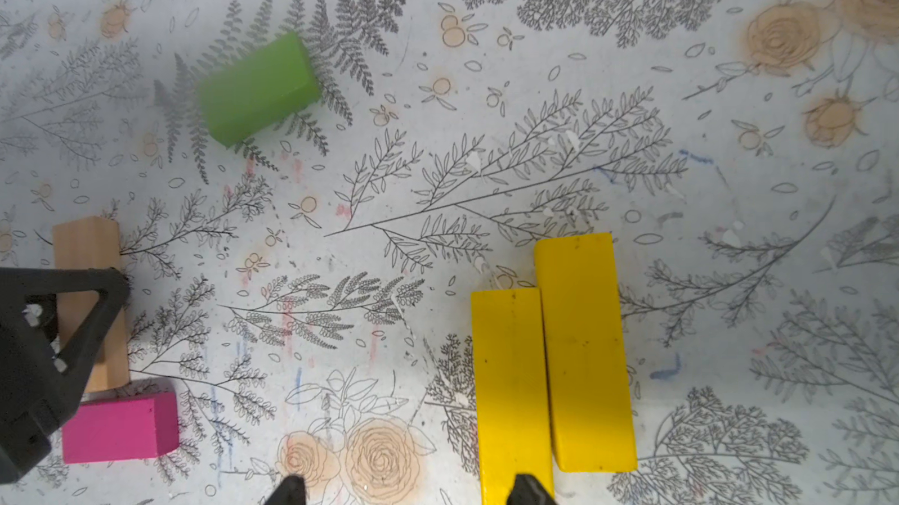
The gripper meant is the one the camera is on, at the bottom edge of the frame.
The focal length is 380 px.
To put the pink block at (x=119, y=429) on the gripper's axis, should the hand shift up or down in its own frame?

Down.

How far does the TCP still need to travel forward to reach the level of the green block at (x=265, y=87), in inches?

6.0 inches.

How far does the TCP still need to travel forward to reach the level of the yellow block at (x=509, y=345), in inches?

2.8 inches.

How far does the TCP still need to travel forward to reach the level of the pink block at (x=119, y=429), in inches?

3.1 inches.

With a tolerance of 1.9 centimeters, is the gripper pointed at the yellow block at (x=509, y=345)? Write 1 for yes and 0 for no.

0

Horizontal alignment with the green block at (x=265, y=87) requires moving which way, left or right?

Left.

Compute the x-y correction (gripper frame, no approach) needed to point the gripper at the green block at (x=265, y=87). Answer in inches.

3.0 inches to the left, then 3.3 inches up.

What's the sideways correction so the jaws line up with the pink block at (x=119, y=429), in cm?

15.2 centimeters to the left.

